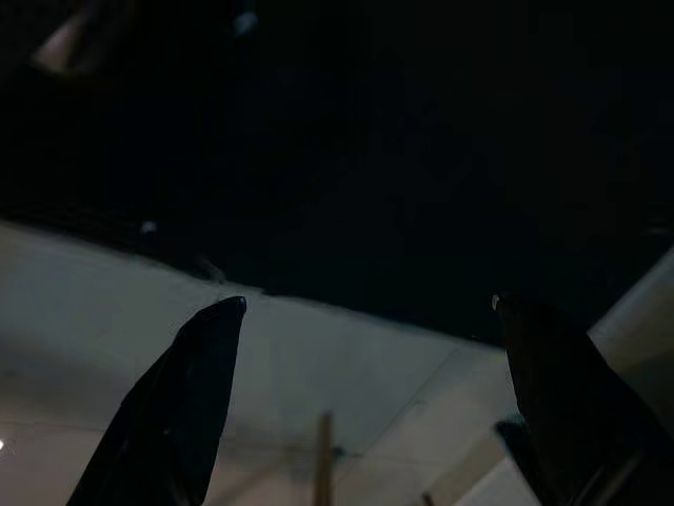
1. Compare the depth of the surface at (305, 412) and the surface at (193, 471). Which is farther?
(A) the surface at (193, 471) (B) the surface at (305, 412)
B
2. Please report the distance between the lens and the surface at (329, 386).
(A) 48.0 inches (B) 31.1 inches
B
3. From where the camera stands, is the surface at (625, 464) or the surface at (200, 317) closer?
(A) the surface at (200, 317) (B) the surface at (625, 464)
B
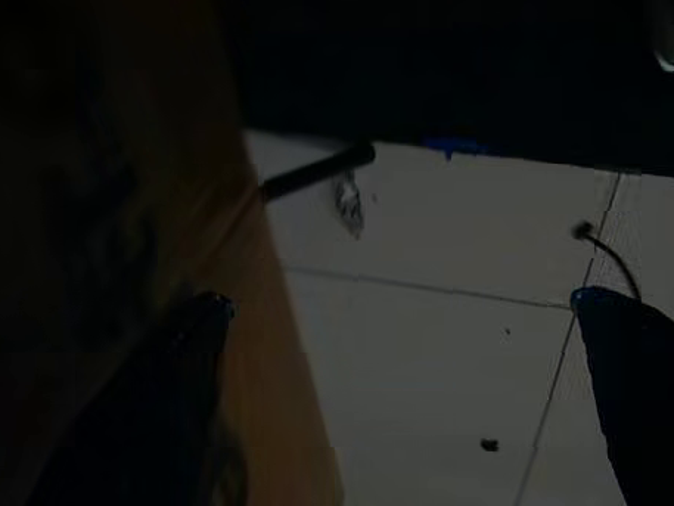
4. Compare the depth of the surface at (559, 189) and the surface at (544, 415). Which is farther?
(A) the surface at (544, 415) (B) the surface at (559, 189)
A
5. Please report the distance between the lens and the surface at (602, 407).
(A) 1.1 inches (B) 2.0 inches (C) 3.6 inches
C
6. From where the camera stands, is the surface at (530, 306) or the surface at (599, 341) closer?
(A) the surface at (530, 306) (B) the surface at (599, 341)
B
